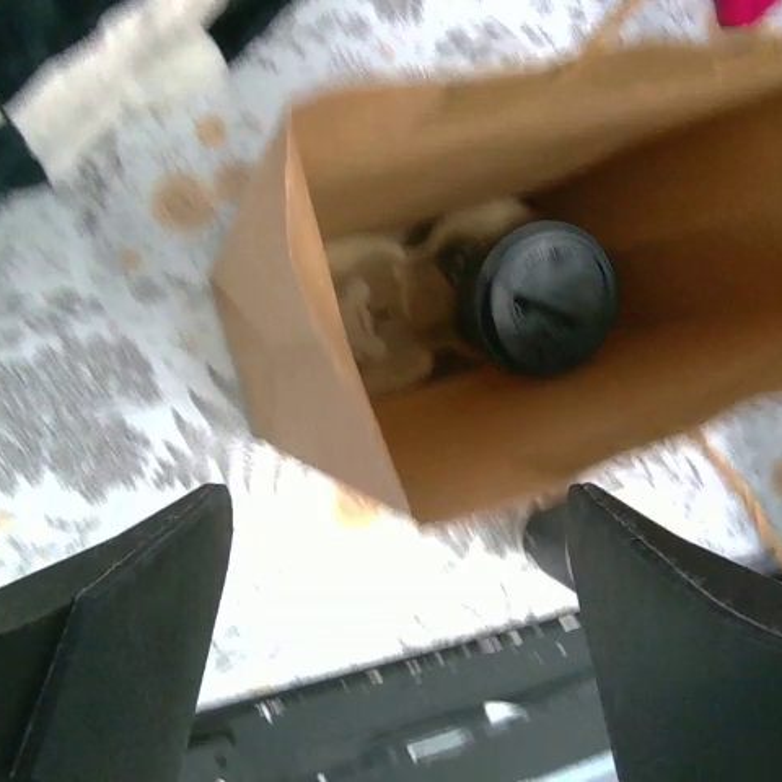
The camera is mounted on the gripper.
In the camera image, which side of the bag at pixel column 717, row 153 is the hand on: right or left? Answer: Left.
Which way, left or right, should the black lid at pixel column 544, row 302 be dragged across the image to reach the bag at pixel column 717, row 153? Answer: Right.
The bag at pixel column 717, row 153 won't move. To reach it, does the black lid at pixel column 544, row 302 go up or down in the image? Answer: Up.
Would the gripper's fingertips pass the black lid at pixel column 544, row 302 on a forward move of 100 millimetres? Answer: Nope.
